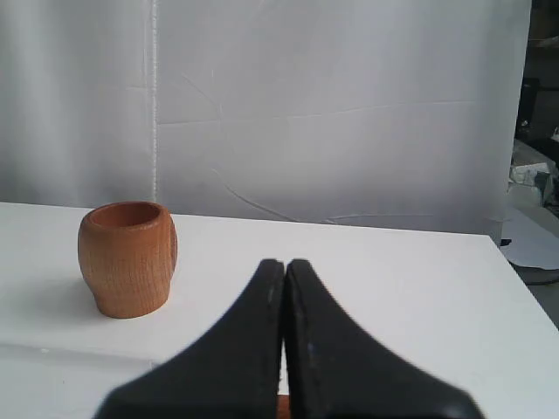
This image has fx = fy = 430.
Prompt: Find a pale curtain and give the pixel.
Response: (x=331, y=105)

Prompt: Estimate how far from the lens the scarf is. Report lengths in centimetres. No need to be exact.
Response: I can't see the scarf here.

Prompt: Point to the mortar.
Response: (x=128, y=257)

Prompt: distance from camera to the spot at (x=358, y=394) in centimetres? No need to be exact.
Response: Along the camera's viewing axis, the spot at (x=358, y=394) is 5 cm out.

